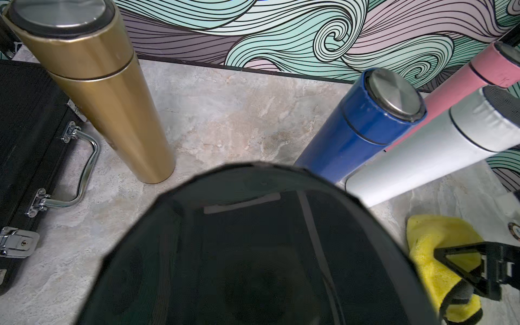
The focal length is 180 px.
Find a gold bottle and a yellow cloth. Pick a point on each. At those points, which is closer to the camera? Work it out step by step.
Gold bottle: at (73, 33), depth ≈ 11.7 cm
Yellow cloth: at (432, 231), depth ≈ 31.9 cm
Comparison: 11.7 < 31.9
Answer: gold bottle
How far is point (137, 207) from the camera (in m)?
0.282
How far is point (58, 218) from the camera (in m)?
0.256
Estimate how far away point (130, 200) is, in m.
0.285
